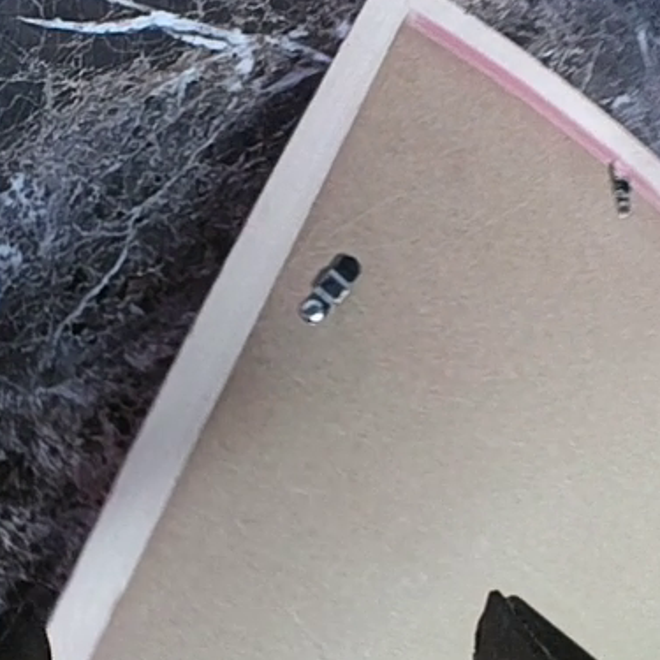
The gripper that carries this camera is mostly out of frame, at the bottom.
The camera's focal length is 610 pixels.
Is the small metal clip at (333, 284) located at the right of the gripper, in this picture? Format: JSON
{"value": true}

Along the approach direction, how far is the small metal clip at (333, 284) past the fingertips? I need it in cm. Format: JSON
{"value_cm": 10.2}

